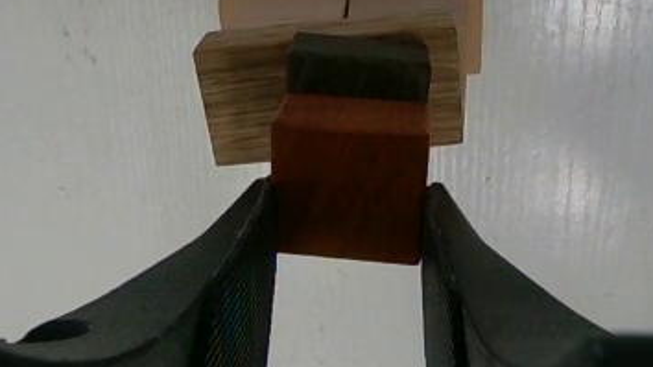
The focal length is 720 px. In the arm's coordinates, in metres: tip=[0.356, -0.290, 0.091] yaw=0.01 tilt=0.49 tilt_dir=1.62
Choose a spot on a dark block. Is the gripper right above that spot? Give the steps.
Dark block: at (368, 67)
Going straight down, the gripper lands at: (350, 193)
Gap right in the image ≈ 0.003 m
Gap up in the image ≈ 0.024 m
Image right, in the arm's axes = (cos(yaw), sin(yaw)) = (cos(0.01), sin(0.01)) = (1.000, 0.010)
Image up, in the arm's axes = (-sin(yaw), cos(yaw)) = (-0.010, 1.000)
Move = gap right × image right + gap up × image up = 0.003 × (1.000, 0.010) + 0.024 × (-0.010, 1.000) = (0.003, 0.024) m
Target = tip + move = (0.356, -0.290) + (0.003, 0.024) = (0.359, -0.266) m
Length of the move = √(0.003² + 0.024²) = 0.024 m
Lined up (within 0.02 m)? 0.024 ≥ 0.02, so no
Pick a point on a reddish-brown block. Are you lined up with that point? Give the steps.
Reddish-brown block: at (351, 168)
Going straight down, the gripper lands at: (350, 193)
Gap right in the image ≈ 0.001 m
Gap up in the image ≈ 0.009 m
Image right, in the arm's axes = (cos(yaw), sin(yaw)) = (cos(0.01), sin(0.01)) = (1.000, 0.010)
Image up, in the arm's axes = (-sin(yaw), cos(yaw)) = (-0.010, 1.000)
Move = gap right × image right + gap up × image up = 0.001 × (1.000, 0.010) + 0.009 × (-0.010, 1.000) = (0.001, 0.009) m
Target = tip + move = (0.356, -0.290) + (0.001, 0.009) = (0.357, -0.281) m
Length of the move = √(0.001² + 0.009²) = 0.009 m
Lined up (within 0.02 m)? 0.009 < 0.02, so yes
